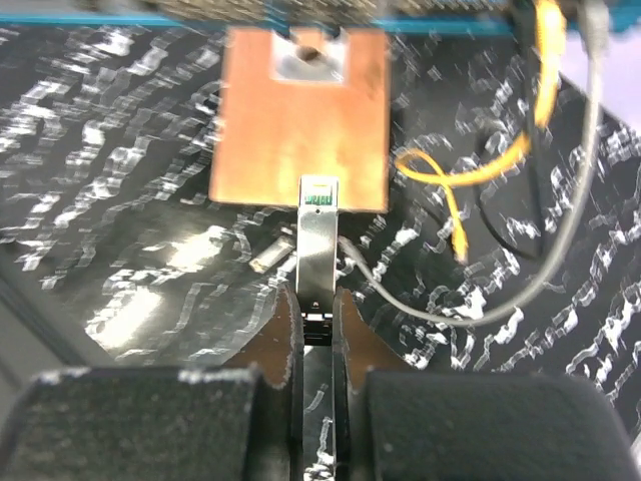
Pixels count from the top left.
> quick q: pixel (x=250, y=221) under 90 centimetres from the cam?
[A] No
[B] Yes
B
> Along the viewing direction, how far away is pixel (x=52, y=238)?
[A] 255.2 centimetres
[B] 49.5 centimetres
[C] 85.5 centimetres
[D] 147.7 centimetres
B
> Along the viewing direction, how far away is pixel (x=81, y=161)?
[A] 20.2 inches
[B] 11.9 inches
A
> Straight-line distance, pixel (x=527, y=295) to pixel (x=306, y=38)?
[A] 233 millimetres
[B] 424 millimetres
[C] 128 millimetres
B
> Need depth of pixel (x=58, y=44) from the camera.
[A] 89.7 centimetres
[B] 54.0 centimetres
B
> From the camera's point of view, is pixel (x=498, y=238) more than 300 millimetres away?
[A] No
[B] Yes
B
